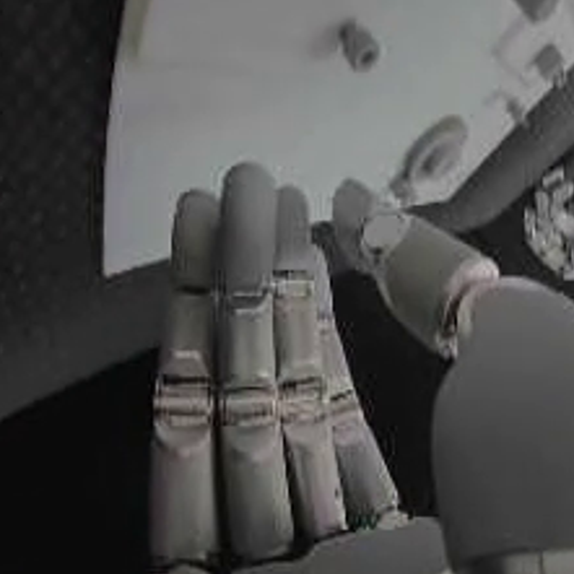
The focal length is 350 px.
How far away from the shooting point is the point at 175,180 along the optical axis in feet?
0.542

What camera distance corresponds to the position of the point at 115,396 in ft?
0.918

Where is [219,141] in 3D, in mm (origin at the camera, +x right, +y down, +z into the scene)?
(-33, -53, 159)

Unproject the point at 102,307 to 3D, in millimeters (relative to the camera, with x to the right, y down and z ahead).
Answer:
(-121, 9, 219)

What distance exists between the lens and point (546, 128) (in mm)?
402

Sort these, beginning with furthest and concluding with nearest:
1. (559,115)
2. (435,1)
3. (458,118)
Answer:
(559,115) > (458,118) > (435,1)

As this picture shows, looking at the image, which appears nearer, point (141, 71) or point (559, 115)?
point (141, 71)

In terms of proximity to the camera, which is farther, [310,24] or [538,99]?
[538,99]

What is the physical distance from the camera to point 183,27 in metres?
0.106

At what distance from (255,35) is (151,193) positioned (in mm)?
76

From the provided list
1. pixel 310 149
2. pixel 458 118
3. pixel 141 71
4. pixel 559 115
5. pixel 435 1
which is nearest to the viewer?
pixel 141 71

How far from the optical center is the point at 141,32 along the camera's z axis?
0.100 m

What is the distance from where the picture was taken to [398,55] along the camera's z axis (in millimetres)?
163

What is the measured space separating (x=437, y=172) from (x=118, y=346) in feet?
0.945

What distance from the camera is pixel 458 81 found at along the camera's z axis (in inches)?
8.23

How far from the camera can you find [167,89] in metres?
0.124

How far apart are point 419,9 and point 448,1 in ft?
0.060

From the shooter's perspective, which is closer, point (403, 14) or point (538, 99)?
point (403, 14)

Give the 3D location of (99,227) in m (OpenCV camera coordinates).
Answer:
(-0.091, -0.023, 0.161)

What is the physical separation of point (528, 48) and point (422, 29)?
128mm

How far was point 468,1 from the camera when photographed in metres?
0.144

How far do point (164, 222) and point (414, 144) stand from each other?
0.188m

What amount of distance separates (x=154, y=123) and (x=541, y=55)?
0.274 meters
